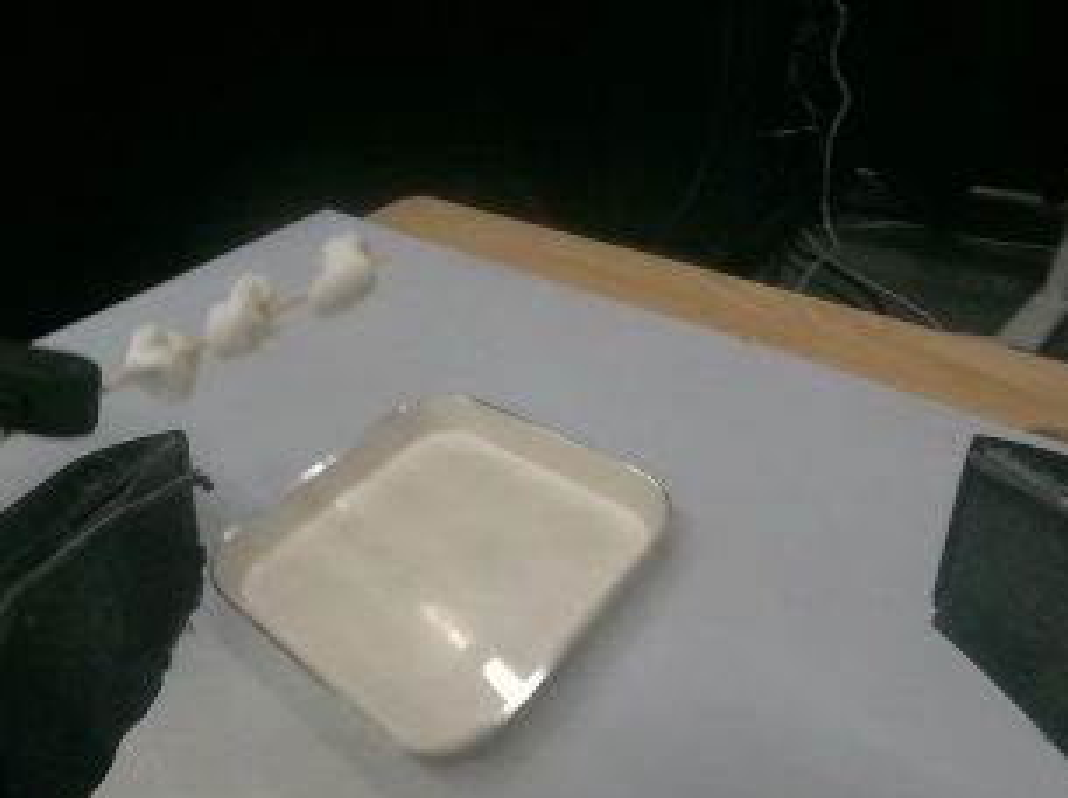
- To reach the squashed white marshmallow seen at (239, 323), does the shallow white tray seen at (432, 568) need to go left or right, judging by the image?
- Left
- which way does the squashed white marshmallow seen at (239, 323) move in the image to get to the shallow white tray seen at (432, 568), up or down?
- Down
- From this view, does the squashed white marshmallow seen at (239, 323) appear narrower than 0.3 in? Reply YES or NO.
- NO
